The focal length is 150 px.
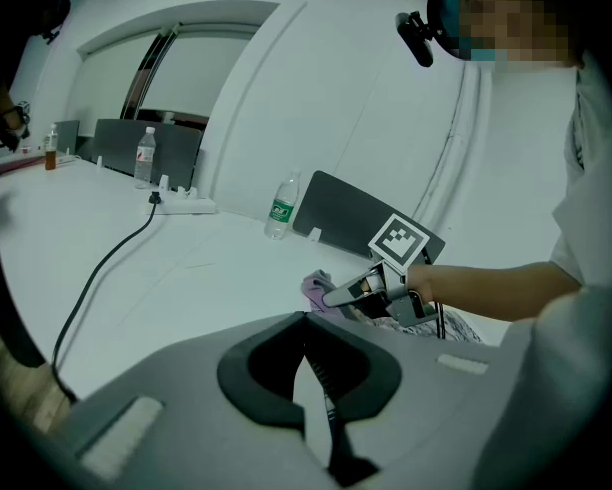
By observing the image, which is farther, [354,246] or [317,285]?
[354,246]

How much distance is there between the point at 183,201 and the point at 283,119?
1.562 ft

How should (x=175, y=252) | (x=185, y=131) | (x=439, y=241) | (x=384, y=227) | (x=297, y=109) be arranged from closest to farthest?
(x=384, y=227)
(x=175, y=252)
(x=185, y=131)
(x=297, y=109)
(x=439, y=241)

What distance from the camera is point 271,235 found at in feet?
1.52

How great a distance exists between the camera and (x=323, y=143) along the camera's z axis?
1.781 ft

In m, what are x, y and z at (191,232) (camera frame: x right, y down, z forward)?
(-0.282, -0.029, 0.318)

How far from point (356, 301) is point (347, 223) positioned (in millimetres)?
393

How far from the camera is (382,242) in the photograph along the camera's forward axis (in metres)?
0.20

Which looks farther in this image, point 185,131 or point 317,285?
point 185,131

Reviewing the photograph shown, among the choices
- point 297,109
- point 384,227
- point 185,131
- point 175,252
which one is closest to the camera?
point 384,227

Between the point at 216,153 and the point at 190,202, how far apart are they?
0.25 meters

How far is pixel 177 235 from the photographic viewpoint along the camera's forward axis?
283 mm

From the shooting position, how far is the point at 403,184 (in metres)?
0.65

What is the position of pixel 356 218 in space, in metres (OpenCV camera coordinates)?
(0.197, -0.103, 0.567)

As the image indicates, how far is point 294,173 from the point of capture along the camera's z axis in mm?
408

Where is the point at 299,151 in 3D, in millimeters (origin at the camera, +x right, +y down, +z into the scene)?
(-26, -379, 549)

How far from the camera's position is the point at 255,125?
0.48 m

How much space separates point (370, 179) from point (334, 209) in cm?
26.5

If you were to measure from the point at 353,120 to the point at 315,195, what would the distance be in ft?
1.26

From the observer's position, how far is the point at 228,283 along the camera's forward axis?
0.800ft

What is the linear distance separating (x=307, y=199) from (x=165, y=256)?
44.3cm

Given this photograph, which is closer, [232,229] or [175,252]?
[175,252]

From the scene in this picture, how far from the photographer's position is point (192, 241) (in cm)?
29.3
